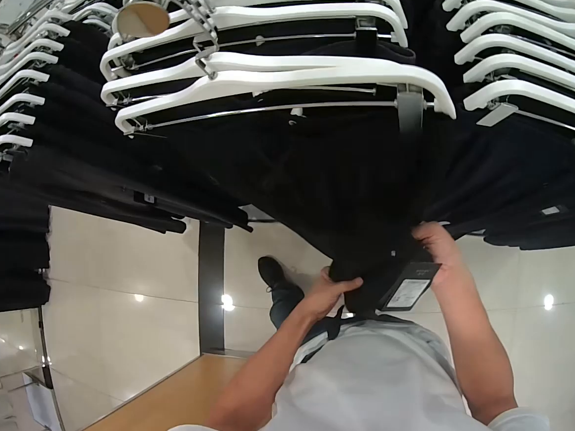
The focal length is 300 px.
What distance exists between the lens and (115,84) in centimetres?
28.1

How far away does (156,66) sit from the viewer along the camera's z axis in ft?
1.03

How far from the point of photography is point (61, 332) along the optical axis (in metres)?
1.59

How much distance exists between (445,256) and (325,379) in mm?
236

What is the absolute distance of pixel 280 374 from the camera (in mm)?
462

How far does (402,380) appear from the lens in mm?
316

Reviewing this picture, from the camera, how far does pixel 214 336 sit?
143.4 centimetres

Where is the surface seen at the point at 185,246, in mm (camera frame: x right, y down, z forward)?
(-529, 154, 1508)

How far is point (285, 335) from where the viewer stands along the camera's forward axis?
0.49 metres

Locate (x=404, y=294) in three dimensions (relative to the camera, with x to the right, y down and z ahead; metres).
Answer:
(0.154, 0.102, 0.369)

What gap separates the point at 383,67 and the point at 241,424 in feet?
1.60

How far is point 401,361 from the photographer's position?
367 mm

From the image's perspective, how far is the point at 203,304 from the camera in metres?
1.47

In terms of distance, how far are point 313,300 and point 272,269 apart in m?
0.91

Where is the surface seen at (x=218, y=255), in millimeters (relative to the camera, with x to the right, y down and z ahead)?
(-349, 200, 1486)
